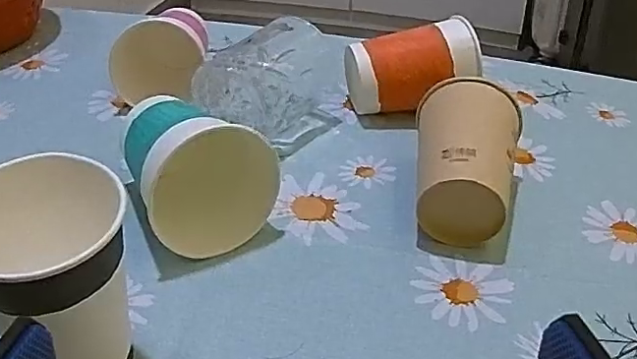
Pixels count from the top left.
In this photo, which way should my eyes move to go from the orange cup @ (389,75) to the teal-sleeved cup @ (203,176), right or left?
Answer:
left
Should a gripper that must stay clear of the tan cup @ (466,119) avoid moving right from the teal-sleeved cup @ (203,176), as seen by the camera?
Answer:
yes
